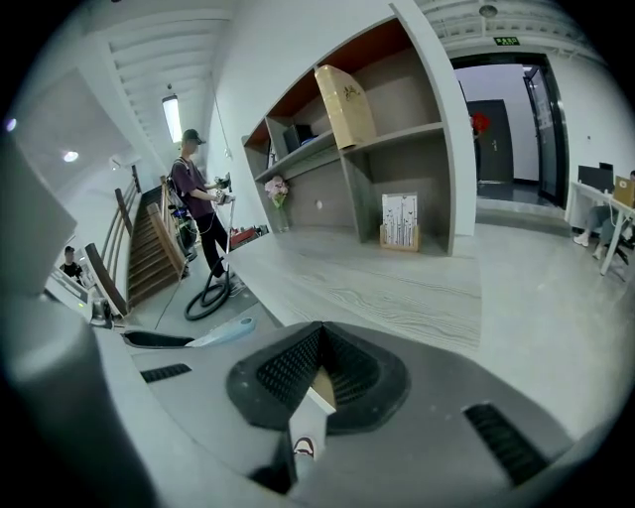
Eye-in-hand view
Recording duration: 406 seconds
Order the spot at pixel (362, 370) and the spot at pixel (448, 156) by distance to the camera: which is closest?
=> spot at pixel (362, 370)
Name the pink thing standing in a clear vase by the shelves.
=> A flower or small bouquet
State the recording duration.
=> 406 seconds
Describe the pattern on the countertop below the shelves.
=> It has a pale, streaky wood-grain pattern.
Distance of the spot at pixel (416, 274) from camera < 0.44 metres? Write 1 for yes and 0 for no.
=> 1
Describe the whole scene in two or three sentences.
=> A wide fisheye view shows an indoor space with a built-in shelf unit and counter in the middle, and part of a gripper at the bottom. On the left, a person stands holding some equipment near a wooden staircase, with another person further back. On the right are an open doorway and a white desk with a monitor.
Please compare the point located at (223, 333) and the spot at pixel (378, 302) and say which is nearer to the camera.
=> point located at (223, 333)
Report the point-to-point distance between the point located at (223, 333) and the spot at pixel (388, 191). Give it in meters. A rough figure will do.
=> 0.53
